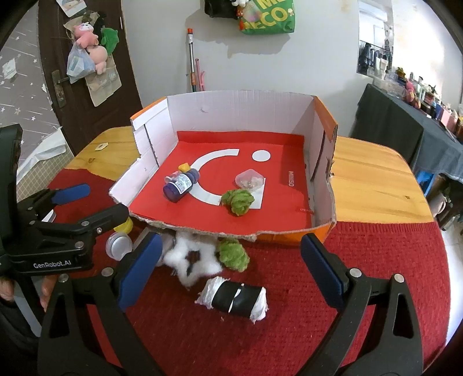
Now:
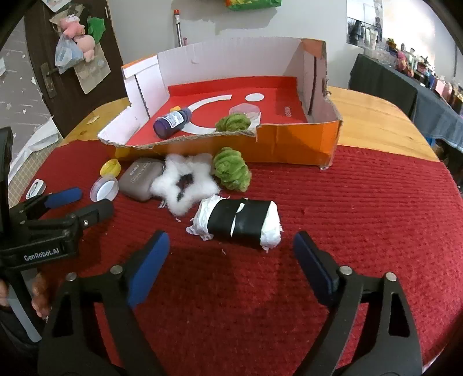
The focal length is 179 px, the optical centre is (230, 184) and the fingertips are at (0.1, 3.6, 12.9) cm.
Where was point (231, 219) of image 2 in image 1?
[229, 302]
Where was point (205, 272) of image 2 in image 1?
[208, 331]
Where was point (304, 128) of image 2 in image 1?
[299, 234]
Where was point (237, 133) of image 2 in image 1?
[239, 237]
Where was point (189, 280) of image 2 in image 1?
[195, 335]
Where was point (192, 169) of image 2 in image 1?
[199, 247]
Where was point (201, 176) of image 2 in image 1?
[207, 256]
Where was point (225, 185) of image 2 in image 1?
[227, 267]
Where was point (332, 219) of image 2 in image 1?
[311, 298]
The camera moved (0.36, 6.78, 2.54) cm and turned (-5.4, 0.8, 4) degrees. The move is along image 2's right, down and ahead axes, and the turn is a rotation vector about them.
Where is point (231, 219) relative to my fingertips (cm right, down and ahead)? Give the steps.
In image 1: (229, 302)
Lens distortion: too large to triangulate
Depth by eye: about 11.7 cm
Right of the camera = (x - centre x) * depth / focal length = (231 - 230) * 11.7 / 179 = 0.1 cm
Down from the camera = (y - centre y) * depth / focal length = (219 - 184) * 11.7 / 179 = 2.3 cm
From the fingertips = (right, down, depth) - fingertips = (0.1, 2.3, 11.7) - (0.1, 3.6, 12.9) = (0.0, -1.3, -1.2) cm
Between the fingers? maybe
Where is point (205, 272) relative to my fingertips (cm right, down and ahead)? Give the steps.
In image 1: (208, 331)
Lens distortion: too large to triangulate
Depth by eye: about 11.6 cm
Right of the camera: about -1.7 cm
Down from the camera: about 6.3 cm
From the fingertips = (right, down, depth) - fingertips = (-1.7, 6.3, 11.6) - (0.1, 3.6, 12.9) = (-1.8, 2.7, -1.3) cm
Between the fingers? no
